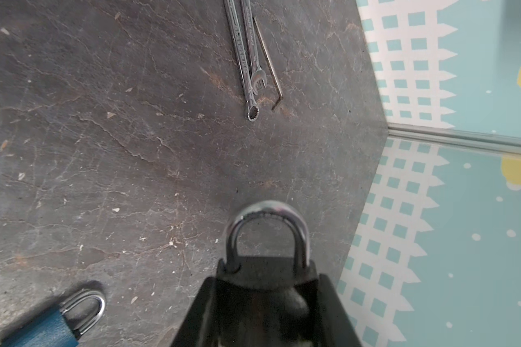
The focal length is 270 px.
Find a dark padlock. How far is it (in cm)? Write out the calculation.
Position in the image: (266, 288)
Edge pixels: (216, 278), (317, 278)
Apparent size = 317 − 216 = 101 px
Actual size ≈ 3.2 cm
Depth = focal length × actual size ÷ apparent size = 270 × 3.2 ÷ 101 = 8.6 cm
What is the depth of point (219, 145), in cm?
31.4
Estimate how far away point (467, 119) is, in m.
0.697
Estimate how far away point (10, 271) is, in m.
0.187
